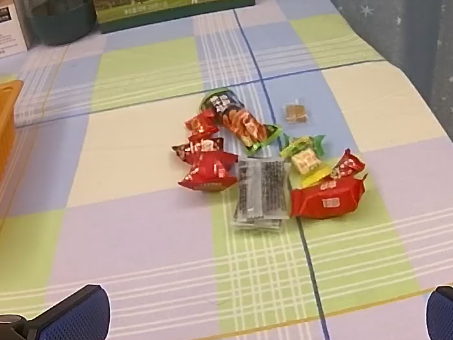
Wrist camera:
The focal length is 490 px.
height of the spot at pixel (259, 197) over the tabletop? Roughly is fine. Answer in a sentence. Measured up from the tabletop, the spot at pixel (259, 197) is at 0.02 metres.
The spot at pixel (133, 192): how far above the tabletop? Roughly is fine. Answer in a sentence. Measured up from the tabletop, the spot at pixel (133, 192) is at 0.00 metres.
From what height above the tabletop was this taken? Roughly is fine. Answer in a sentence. The lens's height over the tabletop is 0.30 metres.
